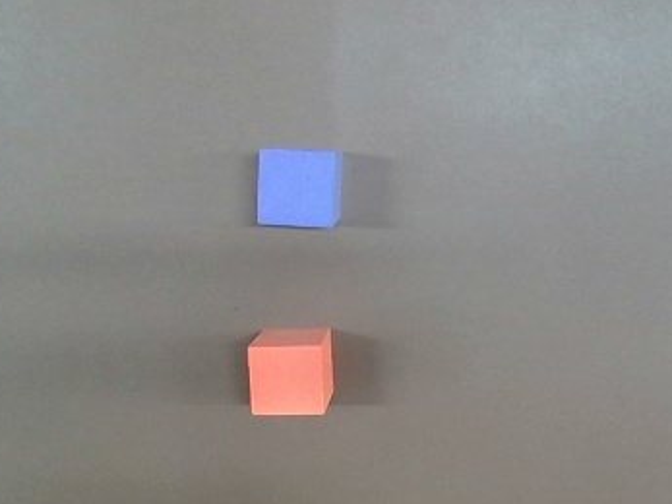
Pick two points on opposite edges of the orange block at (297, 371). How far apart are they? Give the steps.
Real size ≈ 6.8 cm
Opposite edges: (250, 371), (332, 371)
Apparent size = 332 − 250 = 82 px
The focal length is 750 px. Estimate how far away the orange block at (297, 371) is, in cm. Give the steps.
Distance from the camera = focal length × real size / apparent size = 750 × 6.8 / 82 = 62.2 cm
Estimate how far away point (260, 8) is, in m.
0.625
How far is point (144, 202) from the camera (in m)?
0.662
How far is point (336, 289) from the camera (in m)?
0.671
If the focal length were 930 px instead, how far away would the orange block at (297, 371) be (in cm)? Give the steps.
Distance from the camera = focal length × real size / apparent size = 930 × 6.8 / 82 = 77.1 cm
